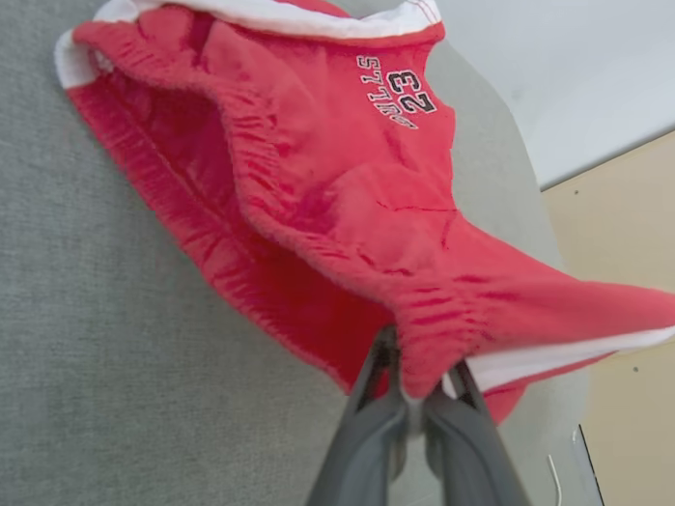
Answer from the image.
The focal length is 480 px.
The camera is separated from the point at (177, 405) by 0.169 m.
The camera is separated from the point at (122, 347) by 0.162 m.
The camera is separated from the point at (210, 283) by 0.186 m.
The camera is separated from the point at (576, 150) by 1.290 m.
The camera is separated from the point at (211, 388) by 0.179 m.
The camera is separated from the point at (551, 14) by 0.848 m.
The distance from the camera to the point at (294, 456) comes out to 0.197 m.
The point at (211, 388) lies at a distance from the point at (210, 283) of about 0.039 m.
